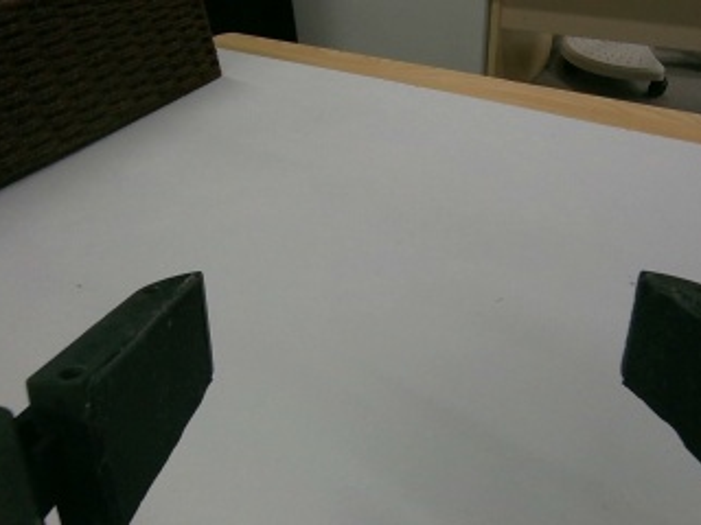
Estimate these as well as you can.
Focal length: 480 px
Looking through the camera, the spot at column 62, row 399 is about 6 centimeters away.
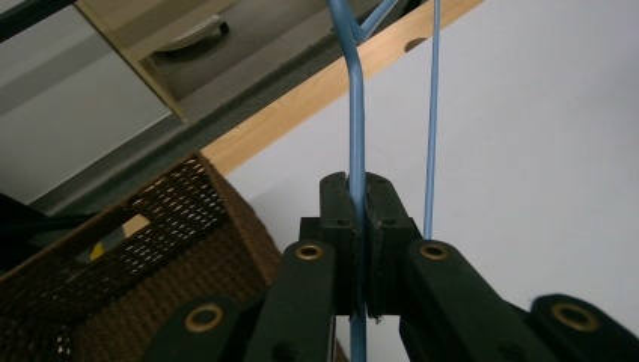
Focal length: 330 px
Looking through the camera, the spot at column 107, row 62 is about 115 centimeters away.
